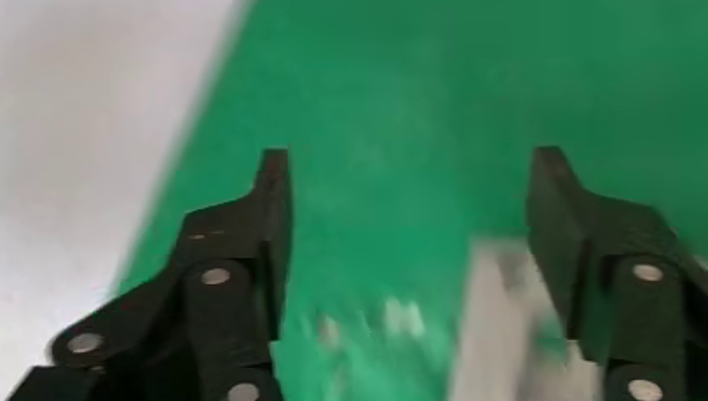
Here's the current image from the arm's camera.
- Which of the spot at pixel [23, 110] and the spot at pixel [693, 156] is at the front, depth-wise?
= spot at pixel [693, 156]
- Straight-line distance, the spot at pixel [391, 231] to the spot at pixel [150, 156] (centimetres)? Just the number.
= 23.0
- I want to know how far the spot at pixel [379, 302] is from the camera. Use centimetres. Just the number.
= 25.8
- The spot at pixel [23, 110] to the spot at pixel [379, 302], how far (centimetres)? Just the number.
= 34.2
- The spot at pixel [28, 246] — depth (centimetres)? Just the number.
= 45.0
